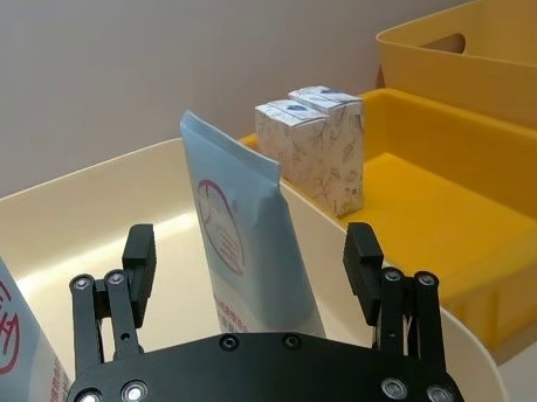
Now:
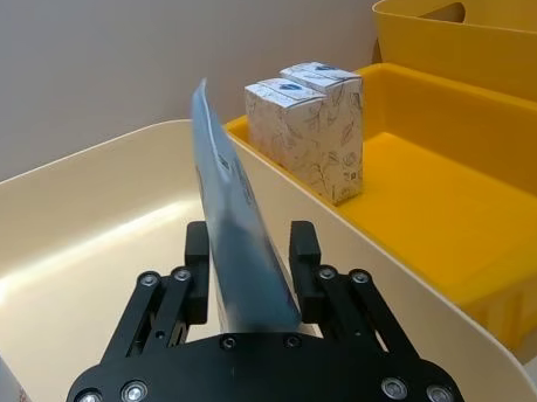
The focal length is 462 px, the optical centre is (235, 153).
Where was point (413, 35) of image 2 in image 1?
[413, 63]
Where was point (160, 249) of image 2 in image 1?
[175, 254]
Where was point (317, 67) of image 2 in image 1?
[322, 90]
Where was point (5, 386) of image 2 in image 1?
[43, 351]
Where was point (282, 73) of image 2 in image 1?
[290, 95]
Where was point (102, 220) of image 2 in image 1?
[119, 227]
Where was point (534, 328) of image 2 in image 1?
[513, 332]
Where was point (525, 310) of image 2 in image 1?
[503, 312]
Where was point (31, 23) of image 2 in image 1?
[64, 45]
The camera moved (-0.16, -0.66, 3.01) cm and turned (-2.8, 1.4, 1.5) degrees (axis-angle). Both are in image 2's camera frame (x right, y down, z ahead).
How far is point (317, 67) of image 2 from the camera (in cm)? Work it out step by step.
Same point in image 1: (322, 90)
Lens distortion: small
Without the rotation = (322, 90) rotated by (2.8, -1.4, -1.5) degrees = (309, 65)
Shift in x = 309 - 317 = -8 px, too small to triangulate
Depth by eye ≈ 35.7 cm
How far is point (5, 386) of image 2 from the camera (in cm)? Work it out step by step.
Same point in image 1: (43, 351)
Lens distortion: small
Without the rotation = (43, 351) rotated by (2.8, -1.4, -1.5) degrees = (39, 332)
Shift in y = 332 - 386 = -54 px
Pixels from centre = 332 - 153 = 179 px
Depth = (focal length × move down - pixels from centre × move ahead) / shift = (462 × (-0.66) - 179 × 3.01) / (-54) = (-304.92 - 538.79) / (-54) = -843.71 / (-54) = 15.6 cm
